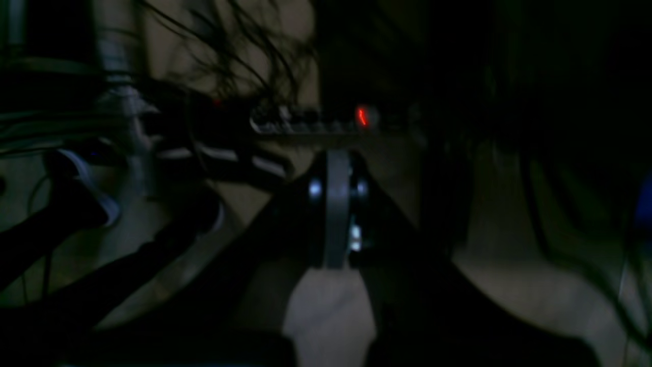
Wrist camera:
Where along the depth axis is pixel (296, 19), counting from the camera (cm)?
20.7
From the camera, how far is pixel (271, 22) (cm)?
21.3
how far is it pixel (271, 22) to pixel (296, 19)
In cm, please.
2.1
